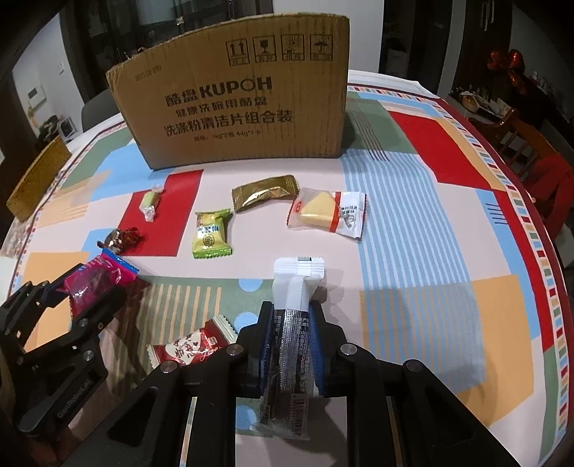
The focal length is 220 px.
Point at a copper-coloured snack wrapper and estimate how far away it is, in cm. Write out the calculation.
Position in the image: (276, 187)
Endpoints: (233, 200), (296, 183)
Size in pixels = √((296 − 233)² + (200 − 183)²) = 65 px
Physical size ≈ 5.8 cm
Depth = focal length × physical size ÷ size in pixels = 220 × 5.8 ÷ 65 = 19.6 cm
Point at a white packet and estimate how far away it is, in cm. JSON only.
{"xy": [283, 406], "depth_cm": 8.1}
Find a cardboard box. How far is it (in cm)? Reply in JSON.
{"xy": [255, 86], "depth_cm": 14.8}
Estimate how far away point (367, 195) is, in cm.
18.8
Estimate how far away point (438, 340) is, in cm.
11.9
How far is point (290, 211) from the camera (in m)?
0.179
